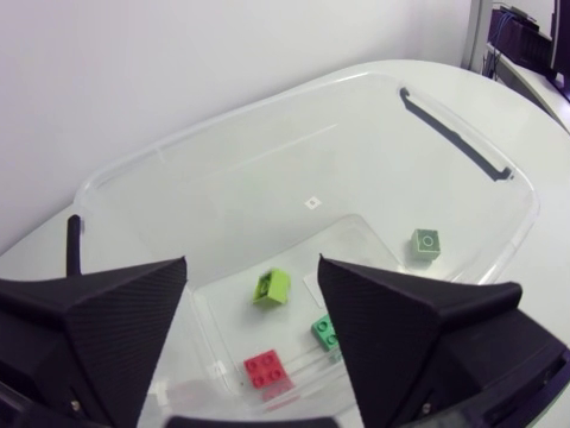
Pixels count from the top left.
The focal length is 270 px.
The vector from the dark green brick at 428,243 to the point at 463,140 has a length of 0.146 meters.
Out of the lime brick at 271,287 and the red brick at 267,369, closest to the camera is the red brick.
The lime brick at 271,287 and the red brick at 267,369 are 0.080 meters apart.
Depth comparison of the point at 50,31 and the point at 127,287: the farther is the point at 50,31.
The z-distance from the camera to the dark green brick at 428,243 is 0.287 meters.
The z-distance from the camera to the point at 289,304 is 0.276 meters.
